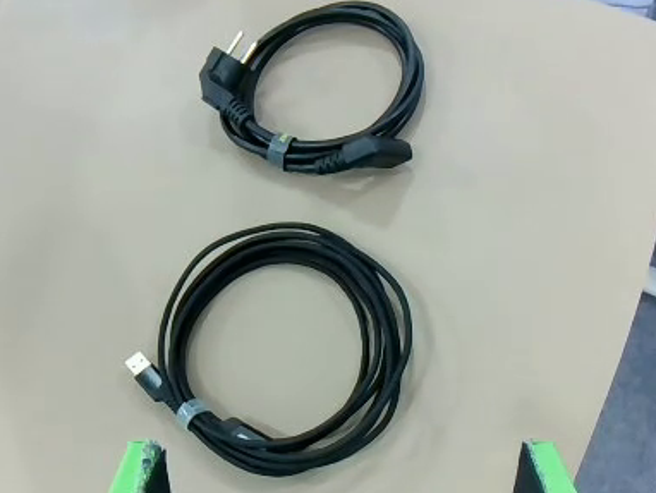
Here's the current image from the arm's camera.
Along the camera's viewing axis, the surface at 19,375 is 39.8 cm out.
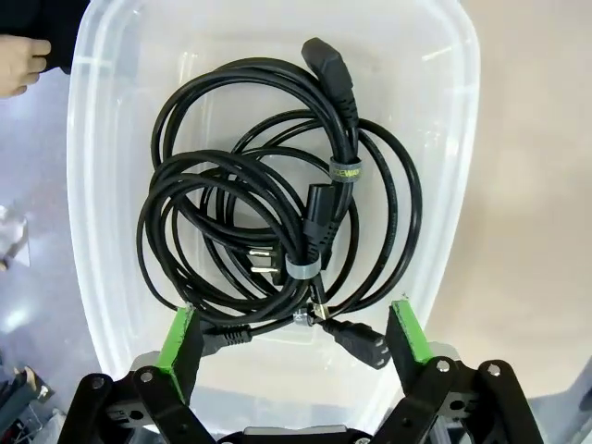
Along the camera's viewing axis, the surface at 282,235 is 20.0 cm out.
